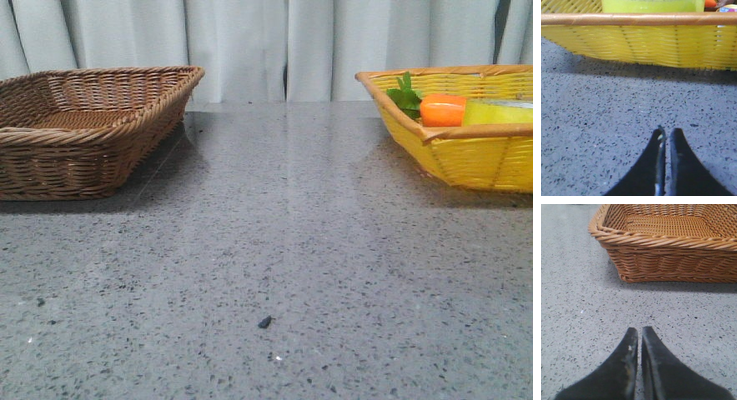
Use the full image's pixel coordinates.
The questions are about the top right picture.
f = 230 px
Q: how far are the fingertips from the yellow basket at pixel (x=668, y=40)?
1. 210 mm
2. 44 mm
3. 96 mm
3
